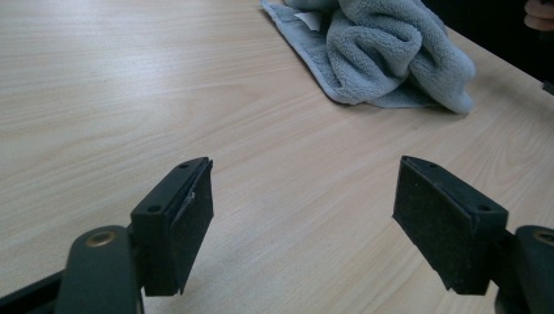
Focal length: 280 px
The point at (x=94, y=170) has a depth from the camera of 150 mm.
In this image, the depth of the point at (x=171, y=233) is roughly 67 mm.
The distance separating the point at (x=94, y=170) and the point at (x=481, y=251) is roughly 168 mm.
